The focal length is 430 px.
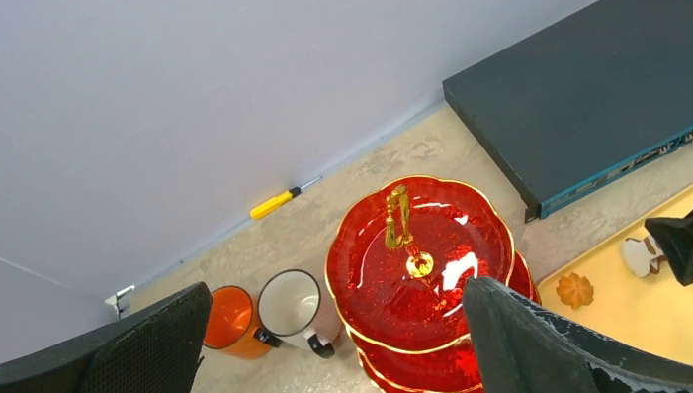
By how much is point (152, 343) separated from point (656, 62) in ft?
2.47

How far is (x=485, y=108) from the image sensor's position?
66.5cm

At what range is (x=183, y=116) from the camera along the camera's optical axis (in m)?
0.61

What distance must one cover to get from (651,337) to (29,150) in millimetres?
793

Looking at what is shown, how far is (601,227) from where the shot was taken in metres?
0.55

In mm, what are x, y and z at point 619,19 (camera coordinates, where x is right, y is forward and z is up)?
(444, 676, 288)

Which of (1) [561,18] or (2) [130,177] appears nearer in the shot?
(2) [130,177]

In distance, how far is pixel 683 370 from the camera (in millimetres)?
62

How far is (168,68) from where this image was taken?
1.833ft

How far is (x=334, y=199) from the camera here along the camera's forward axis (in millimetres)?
723

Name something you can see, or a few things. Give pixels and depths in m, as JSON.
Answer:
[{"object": "yellow screwdriver", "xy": [276, 203], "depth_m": 0.757}, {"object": "white mug", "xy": [294, 307], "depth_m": 0.583}, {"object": "orange mug", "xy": [231, 322], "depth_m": 0.621}]

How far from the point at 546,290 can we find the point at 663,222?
17.9 cm

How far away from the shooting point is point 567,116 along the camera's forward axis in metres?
0.61

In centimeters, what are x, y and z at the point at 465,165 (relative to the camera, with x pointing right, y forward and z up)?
(19.0, 67.4, 4.9)

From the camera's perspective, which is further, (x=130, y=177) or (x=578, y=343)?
(x=130, y=177)

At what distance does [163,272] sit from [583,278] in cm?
67.4

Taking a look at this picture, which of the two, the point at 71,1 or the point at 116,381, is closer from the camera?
the point at 116,381

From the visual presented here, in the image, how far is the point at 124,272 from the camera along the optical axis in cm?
75.2
